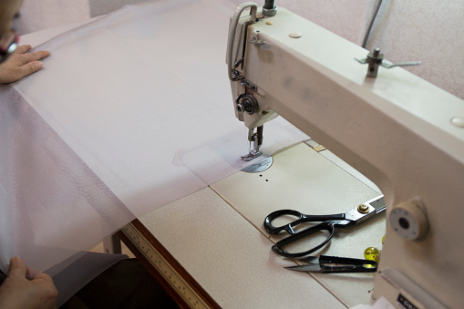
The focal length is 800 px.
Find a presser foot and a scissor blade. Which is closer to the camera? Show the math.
Presser foot: at (254, 142), depth ≈ 114.0 cm
Scissor blade: at (305, 268), depth ≈ 98.3 cm
Depths: 98.3 < 114.0
Answer: scissor blade
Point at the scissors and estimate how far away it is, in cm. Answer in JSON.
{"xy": [322, 226], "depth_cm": 102.9}
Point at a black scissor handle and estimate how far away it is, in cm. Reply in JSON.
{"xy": [296, 221], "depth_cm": 103.0}
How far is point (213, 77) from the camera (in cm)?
139.2
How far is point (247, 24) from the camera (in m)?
1.008
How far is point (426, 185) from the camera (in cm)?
84.7
